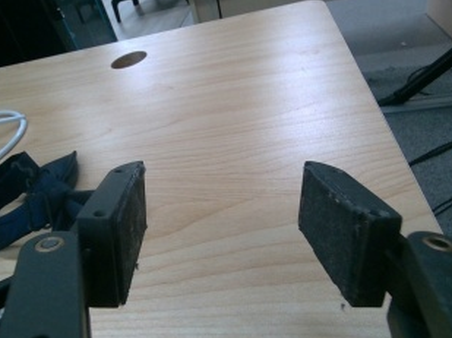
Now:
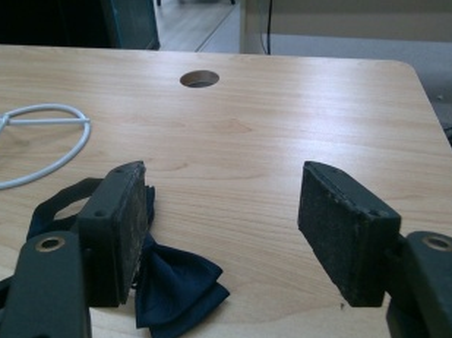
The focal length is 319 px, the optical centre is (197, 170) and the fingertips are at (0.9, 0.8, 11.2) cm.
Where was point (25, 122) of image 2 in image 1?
out of view
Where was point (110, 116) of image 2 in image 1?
[45, 109]
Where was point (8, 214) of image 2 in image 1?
out of view
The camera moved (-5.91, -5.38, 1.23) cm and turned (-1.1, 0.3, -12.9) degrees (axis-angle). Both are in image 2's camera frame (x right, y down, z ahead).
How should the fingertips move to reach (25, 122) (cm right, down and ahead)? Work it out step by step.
Same point in image 1: out of view, so can't triangulate
Depth by eye: about 30.4 cm
Right of the camera = (x - centre x) * depth / focal length = (25 - 197) * 30.4 / 319 = -16.4 cm
Down from the camera = (y - centre y) * depth / focal length = (122 - 170) * 30.4 / 319 = -4.6 cm
From the fingertips = (right, down, depth) - fingertips = (-16.4, -4.6, 30.4) - (0.9, 0.8, 11.2) = (-17.3, -5.4, 19.2) cm
Between the fingers? no
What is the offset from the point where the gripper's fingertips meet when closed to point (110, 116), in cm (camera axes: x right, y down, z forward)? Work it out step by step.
Same point in image 1: (45, 109)
Lens distortion: small
With the camera's turn undone = (45, 109) rotated by (1.1, -0.3, 12.9) degrees = (61, 70)
Shift in x = 61 - 110 = -49 px
Pixels from centre = 61 - 197 = -136 px
Depth = (focal length * move right - pixels from centre * move ahead) / shift = (319 * (-5.91) - (-136) * 1.23) / (-49) = (-1885.29 - (-167.28)) / (-49) = -1718.01 / (-49) = 35.1 cm
Right of the camera = (x - centre x) * depth / focal length = (110 - 197) * 35.1 / 319 = -9.6 cm
Down from the camera = (y - centre y) * depth / focal length = (116 - 170) * 35.1 / 319 = -5.9 cm
From the fingertips = (right, down, depth) - fingertips = (-9.6, -5.9, 35.1) - (0.9, 0.8, 11.2) = (-10.5, -6.7, 23.9) cm
Between the fingers? no
